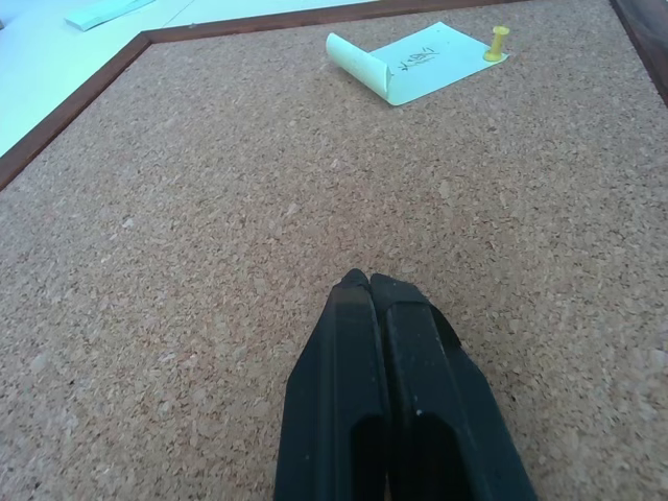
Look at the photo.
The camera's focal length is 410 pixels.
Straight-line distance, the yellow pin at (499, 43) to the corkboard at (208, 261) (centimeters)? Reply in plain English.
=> Straight-line distance, the yellow pin at (499, 43) to the corkboard at (208, 261): 14.8 centimeters.
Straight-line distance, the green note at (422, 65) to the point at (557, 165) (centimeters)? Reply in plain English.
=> Straight-line distance, the green note at (422, 65) to the point at (557, 165): 8.4 centimeters.
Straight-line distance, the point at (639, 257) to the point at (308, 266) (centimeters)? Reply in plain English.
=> Straight-line distance, the point at (639, 257) to the point at (308, 266): 8.5 centimeters.
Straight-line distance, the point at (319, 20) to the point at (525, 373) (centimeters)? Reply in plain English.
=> Straight-line distance, the point at (319, 20) to the point at (525, 373): 22.4 centimeters.
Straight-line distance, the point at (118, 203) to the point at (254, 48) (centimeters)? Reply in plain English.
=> Straight-line distance, the point at (118, 203) to the point at (254, 48): 12.6 centimeters.
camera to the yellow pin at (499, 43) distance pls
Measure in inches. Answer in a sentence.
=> Along the camera's viewing axis, the yellow pin at (499, 43) is 6.7 inches out.
